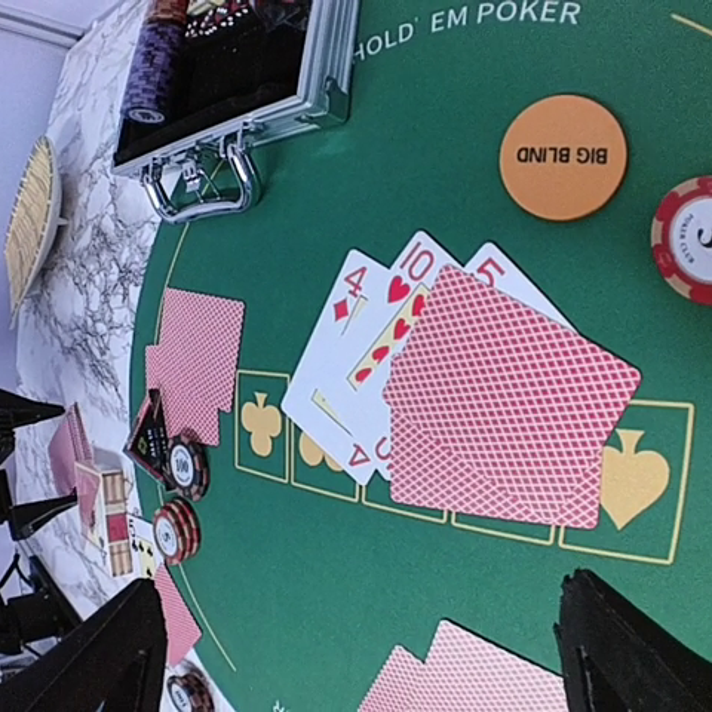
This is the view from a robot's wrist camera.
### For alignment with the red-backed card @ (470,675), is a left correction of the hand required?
Nope

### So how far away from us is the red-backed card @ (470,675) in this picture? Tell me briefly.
0.185m, roughly.

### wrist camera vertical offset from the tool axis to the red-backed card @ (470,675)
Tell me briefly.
Approximately 0.118m down.

